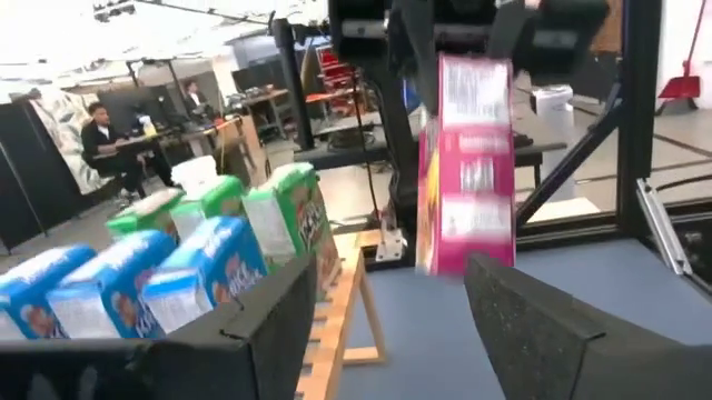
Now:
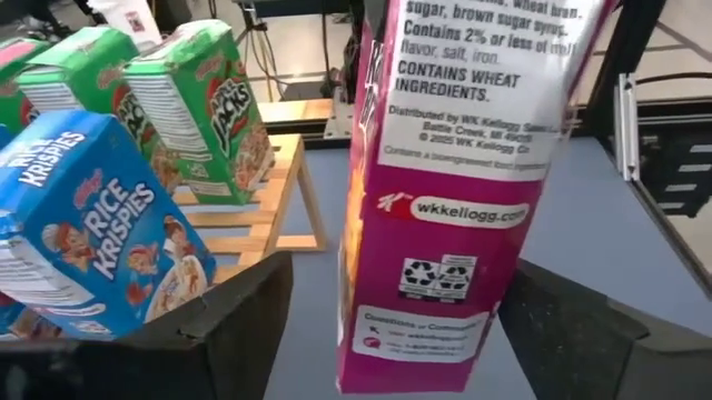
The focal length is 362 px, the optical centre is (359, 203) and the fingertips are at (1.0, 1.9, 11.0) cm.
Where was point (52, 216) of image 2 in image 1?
[217, 277]
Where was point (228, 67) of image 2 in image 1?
[309, 193]
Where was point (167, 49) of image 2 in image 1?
[272, 182]
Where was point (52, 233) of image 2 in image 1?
[216, 289]
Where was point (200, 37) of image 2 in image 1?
[294, 173]
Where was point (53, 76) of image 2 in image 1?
[195, 207]
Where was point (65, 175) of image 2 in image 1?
[223, 252]
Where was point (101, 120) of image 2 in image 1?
[240, 221]
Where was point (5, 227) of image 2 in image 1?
[195, 280]
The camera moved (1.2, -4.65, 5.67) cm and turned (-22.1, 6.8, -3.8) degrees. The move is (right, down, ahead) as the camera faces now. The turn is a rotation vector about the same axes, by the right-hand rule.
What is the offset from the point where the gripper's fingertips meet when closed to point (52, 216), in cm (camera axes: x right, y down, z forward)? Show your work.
Same point in image 1: (217, 277)
Lens distortion: small
Corrected for the turn = (217, 277) rotated by (22.1, -6.8, 3.8) degrees = (164, 124)
Shift in x = 164 − 52 = 112 px
Pixels from centre = 164 − 359 = -195 px
Depth = (focal length × move right − pixels from centre × move ahead) ÷ shift = (362 × 1.2 − (-195) × 5.67) ÷ 112 = (434.4 − (-1105.65)) ÷ 112 = 1540.05 ÷ 112 = 13.8 cm
Right of the camera ≈ -11.9 cm
Down from the camera ≈ 0.5 cm
From the fingertips = (right, down, depth) − fingertips = (-11.9, 0.5, 13.8) − (1.0, 1.9, 11.0) = (-12.9, -1.4, 2.8) cm
Is that point where the fingertips would close? no
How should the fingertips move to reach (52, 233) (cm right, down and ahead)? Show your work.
Same point in image 1: (216, 289)
Lens distortion: small
Corrected for the turn = (216, 289) rotated by (22.1, -6.8, 3.8) degrees = (164, 136)
Shift in x = 164 − 52 = 112 px
Pixels from centre = 164 − 359 = -195 px
Depth = (focal length × move right − pixels from centre × move ahead) ÷ shift = (362 × 1.2 − (-195) × 5.67) ÷ 112 = (434.4 − (-1105.65)) ÷ 112 = 1540.05 ÷ 112 = 13.8 cm
Right of the camera ≈ -11.9 cm
Down from the camera ≈ 1.2 cm
From the fingertips = (right, down, depth) − fingertips = (-11.9, 1.2, 13.8) − (1.0, 1.9, 11.0) = (-12.9, -0.7, 2.8) cm
Is that point where the fingertips would close? no
